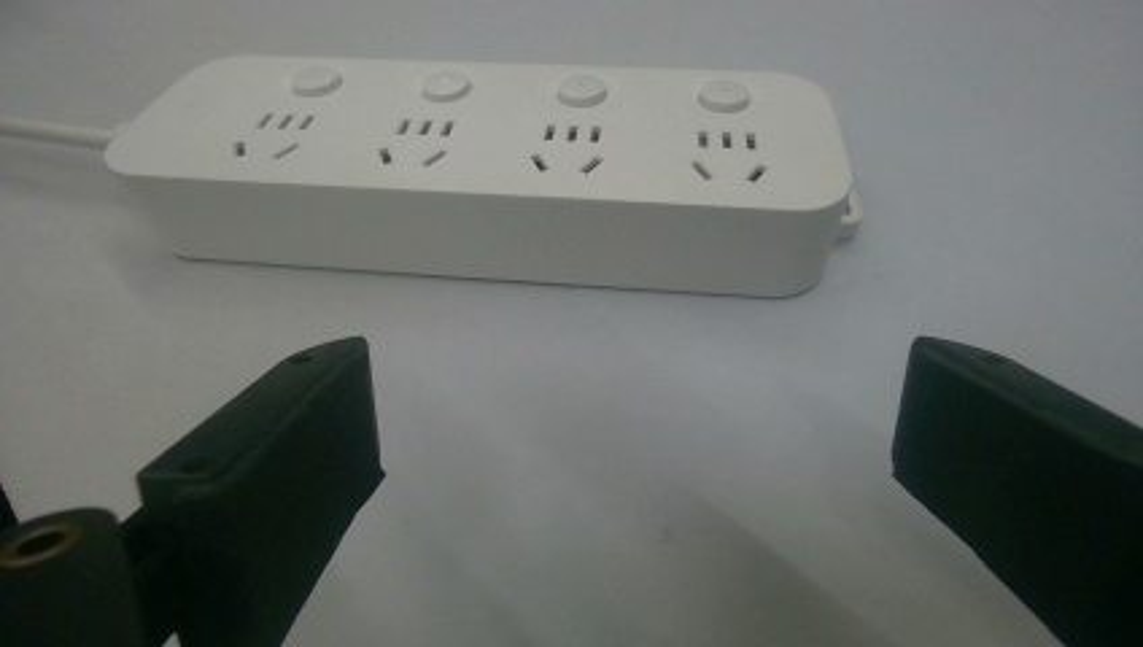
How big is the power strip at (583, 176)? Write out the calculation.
True size ≈ 19.6 cm
Opposite edges: (106, 157), (849, 188)
Size in pixels = √((849 - 106)² + (188 - 157)²) = 744 px
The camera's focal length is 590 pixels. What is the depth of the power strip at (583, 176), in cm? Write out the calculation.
Depth = focal length × true size / size in pixels = 590 × 19.6 / 744 = 15.5 cm
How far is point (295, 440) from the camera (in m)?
0.069
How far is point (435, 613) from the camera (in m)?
0.113
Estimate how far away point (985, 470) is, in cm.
7.6
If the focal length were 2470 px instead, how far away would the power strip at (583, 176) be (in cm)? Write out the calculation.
Depth = focal length × true size / size in pixels = 2470 × 19.6 / 744 = 65.1 cm
